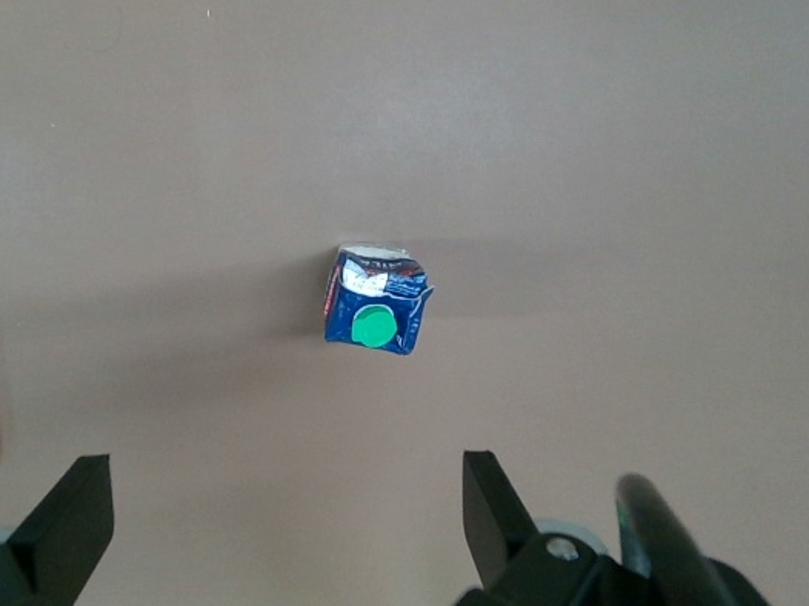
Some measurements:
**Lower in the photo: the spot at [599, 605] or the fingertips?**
The spot at [599, 605]

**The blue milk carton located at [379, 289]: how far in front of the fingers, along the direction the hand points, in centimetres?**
About 28 cm

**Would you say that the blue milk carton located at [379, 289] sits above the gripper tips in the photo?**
Yes

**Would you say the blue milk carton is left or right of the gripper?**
Right

